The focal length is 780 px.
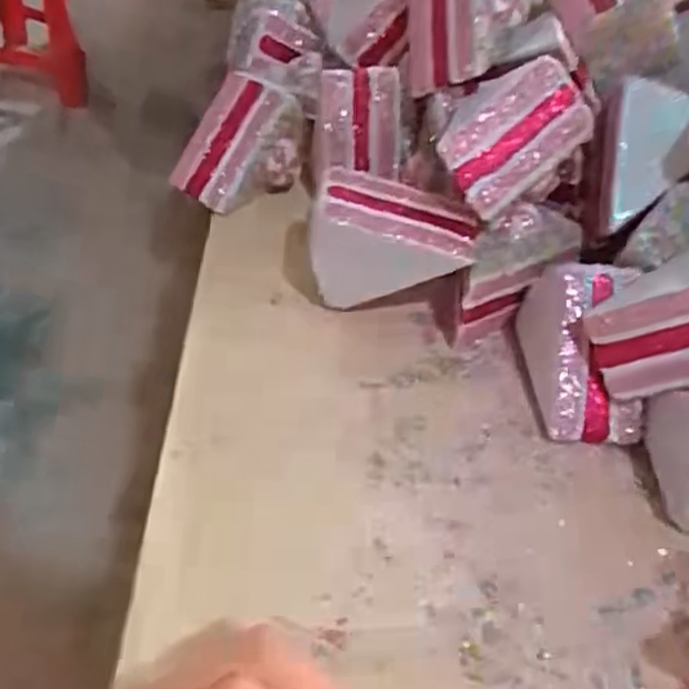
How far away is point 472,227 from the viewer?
1.361 ft

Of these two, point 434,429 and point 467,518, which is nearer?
point 467,518

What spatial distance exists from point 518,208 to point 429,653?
23.1 centimetres

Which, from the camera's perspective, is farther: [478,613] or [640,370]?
[640,370]

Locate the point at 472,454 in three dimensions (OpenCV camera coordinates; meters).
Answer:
(0.061, 0.053, 0.372)

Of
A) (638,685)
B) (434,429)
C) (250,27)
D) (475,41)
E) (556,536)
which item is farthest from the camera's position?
(250,27)

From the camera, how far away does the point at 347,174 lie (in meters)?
0.422

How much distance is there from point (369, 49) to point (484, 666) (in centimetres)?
37.1

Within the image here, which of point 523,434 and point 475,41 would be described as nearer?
point 523,434

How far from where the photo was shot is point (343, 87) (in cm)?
48.2

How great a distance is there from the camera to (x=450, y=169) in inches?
15.68

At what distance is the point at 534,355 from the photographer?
378 mm

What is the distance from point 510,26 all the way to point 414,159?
3.90 inches

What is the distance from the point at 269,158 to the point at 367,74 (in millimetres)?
79

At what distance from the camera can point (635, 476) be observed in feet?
1.227

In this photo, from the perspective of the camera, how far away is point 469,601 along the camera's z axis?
0.315 meters

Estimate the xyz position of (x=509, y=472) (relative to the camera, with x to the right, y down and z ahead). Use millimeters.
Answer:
(77, 60, 366)

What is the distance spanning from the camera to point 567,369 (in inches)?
14.73

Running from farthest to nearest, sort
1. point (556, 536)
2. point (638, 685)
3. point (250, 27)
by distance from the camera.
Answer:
point (250, 27) → point (556, 536) → point (638, 685)

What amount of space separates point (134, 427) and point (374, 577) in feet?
5.173

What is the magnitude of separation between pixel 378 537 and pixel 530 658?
7.7cm

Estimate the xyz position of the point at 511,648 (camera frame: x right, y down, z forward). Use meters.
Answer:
(0.065, 0.118, 0.303)

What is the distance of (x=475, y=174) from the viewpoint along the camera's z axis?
1.315 ft
